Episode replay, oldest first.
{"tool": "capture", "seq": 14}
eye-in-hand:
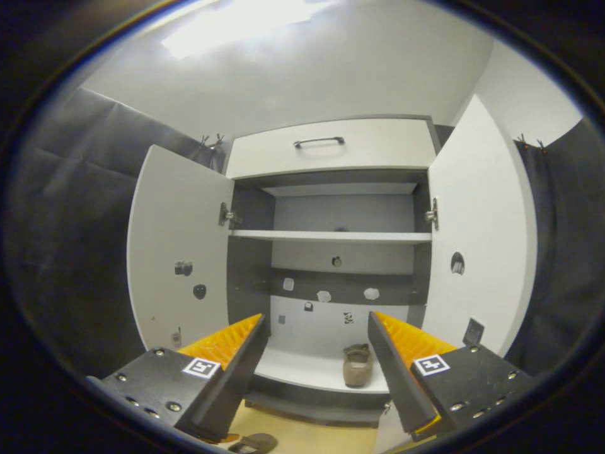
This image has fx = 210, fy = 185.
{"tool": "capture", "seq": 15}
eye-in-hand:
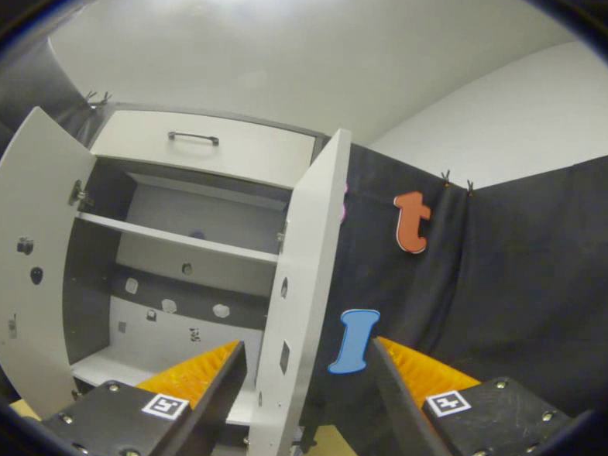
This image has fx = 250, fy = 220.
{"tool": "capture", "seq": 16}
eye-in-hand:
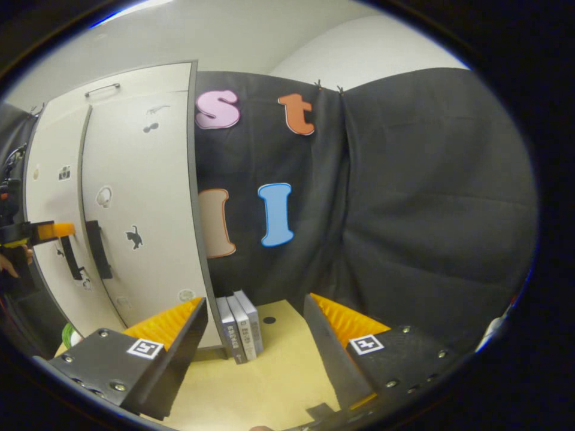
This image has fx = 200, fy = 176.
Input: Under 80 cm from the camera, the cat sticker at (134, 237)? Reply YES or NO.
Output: YES
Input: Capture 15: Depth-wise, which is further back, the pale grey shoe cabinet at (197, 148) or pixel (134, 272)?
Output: pixel (134, 272)
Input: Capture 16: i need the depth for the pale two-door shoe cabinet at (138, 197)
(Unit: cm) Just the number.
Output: 32.6
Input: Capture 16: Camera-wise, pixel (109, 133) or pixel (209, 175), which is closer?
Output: pixel (109, 133)
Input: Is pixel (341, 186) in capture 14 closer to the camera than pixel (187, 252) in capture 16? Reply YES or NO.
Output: NO
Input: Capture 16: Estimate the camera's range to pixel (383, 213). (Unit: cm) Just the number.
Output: 80.8
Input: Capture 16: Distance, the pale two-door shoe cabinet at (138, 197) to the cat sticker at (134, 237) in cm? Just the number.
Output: 10.4
